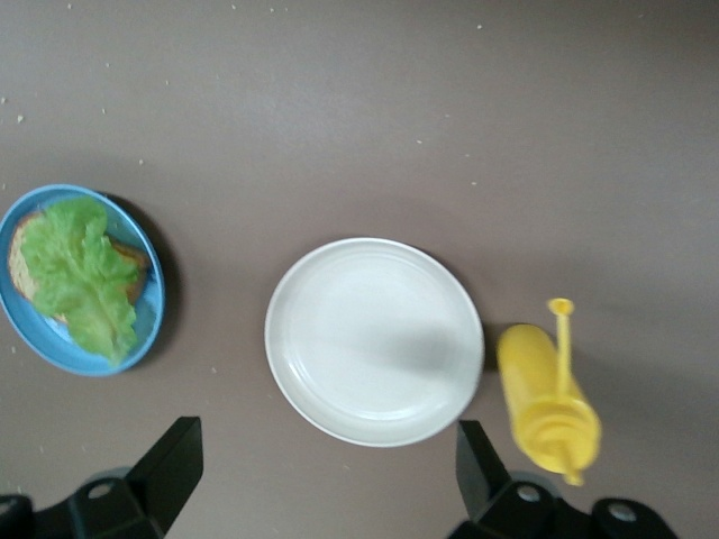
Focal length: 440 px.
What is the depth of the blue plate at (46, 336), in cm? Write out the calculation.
Real size ≈ 19.5 cm
Edges: (82, 188), (82, 374)
Size in the image = 374 − 188 = 186 px
Distance from the camera = focal length × real size ÷ size in the image = 440 × 19.5 ÷ 186 = 46.1 cm
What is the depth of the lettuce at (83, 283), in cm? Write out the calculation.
Real size ≈ 16.1 cm
Edges: (43, 212), (125, 356)
Size in the image = √((125 − 43)² + (356 − 212)²) = 166 px
Distance from the camera = focal length × real size ÷ size in the image = 440 × 16.1 ÷ 166 = 42.7 cm
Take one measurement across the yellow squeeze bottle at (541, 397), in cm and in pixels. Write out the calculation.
Real size ≈ 4.6 cm
Edges: (508, 405), (579, 389)
Size in the image = √((579 − 508)² + (405 − 389)²) = 73 px
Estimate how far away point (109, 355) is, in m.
0.44
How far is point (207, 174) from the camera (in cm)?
41.6
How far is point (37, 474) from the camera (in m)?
0.54
